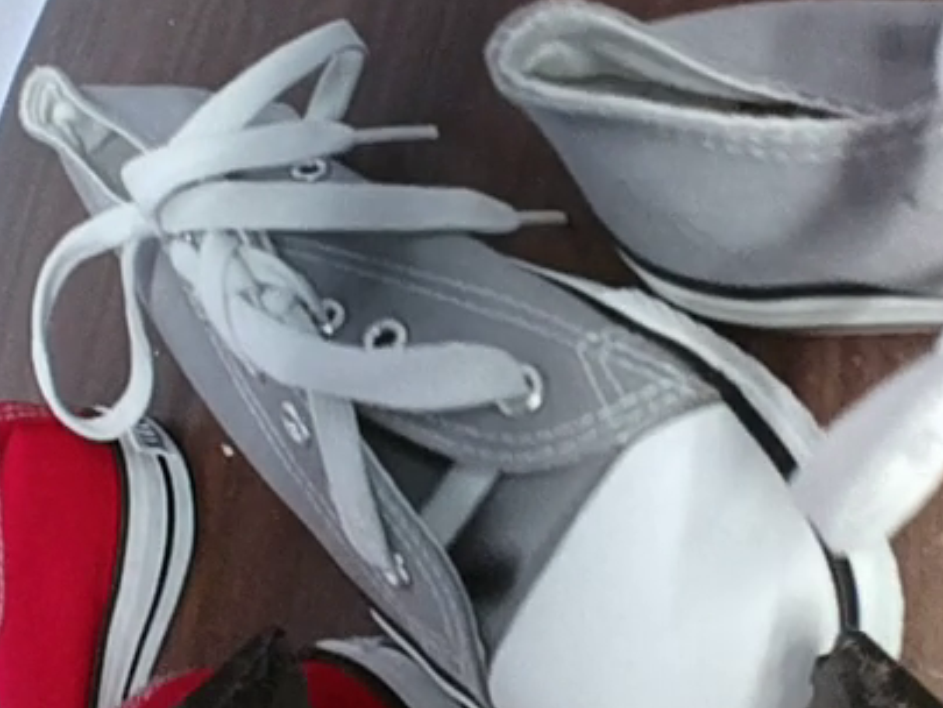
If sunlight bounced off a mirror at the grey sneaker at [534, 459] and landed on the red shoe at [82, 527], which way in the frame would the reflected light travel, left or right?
left
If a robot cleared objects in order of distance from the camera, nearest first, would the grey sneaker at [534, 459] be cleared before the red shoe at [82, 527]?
yes
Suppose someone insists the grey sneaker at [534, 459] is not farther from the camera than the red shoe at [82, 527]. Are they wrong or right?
right
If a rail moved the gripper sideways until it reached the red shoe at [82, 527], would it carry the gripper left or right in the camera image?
left
